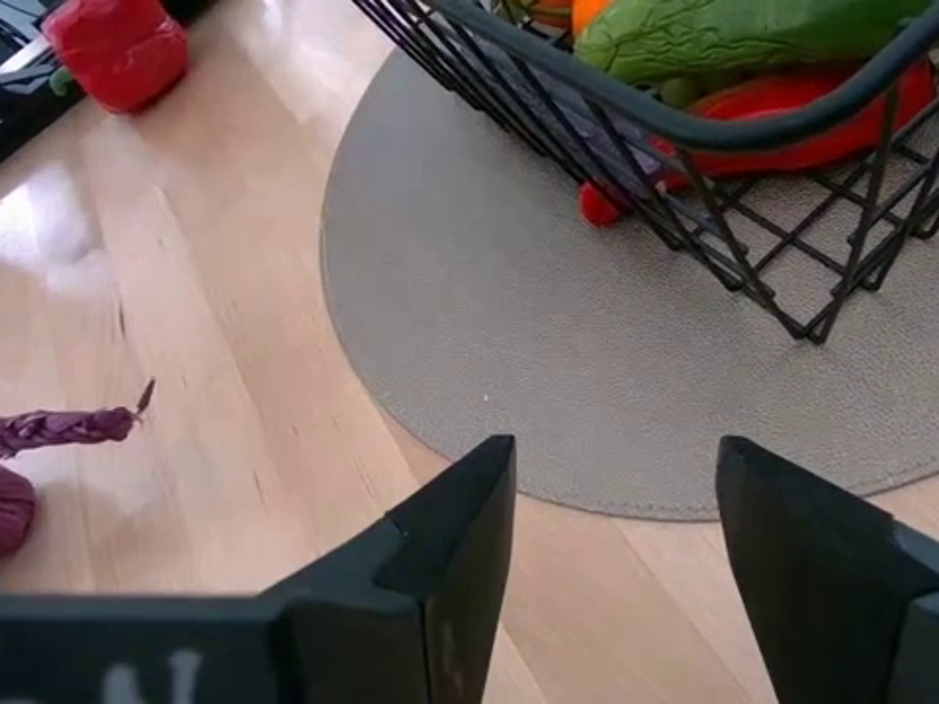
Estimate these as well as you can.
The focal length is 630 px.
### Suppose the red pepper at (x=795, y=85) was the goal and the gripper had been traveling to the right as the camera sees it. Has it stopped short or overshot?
stopped short

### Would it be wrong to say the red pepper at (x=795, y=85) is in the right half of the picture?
no

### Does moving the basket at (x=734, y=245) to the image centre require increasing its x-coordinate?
no

